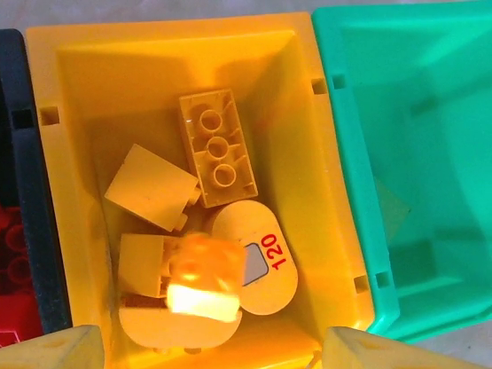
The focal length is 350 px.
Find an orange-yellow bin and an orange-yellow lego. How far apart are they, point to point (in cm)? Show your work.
Orange-yellow bin: at (111, 82), depth ≈ 16.3 cm
Orange-yellow lego: at (211, 129), depth ≈ 20.0 cm
Offset across the image ≈ 4.9 cm
Depth offset = 20.0 - 16.3 = 3.7 cm
Total distance = sqrt(offset across the image^2 + depth offset^2) = sqrt(4.9^2 + 3.7^2) = 6.1 cm
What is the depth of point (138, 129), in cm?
20.9
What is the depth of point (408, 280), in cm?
24.0
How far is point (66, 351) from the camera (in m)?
0.07
